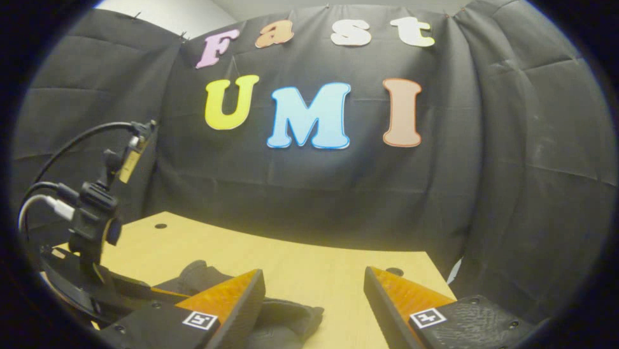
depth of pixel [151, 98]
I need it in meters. 1.032
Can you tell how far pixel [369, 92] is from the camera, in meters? 0.719
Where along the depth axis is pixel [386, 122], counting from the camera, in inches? 28.1
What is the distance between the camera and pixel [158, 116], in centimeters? 109.0
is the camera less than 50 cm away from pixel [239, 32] No
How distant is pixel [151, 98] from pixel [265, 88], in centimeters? 96.1
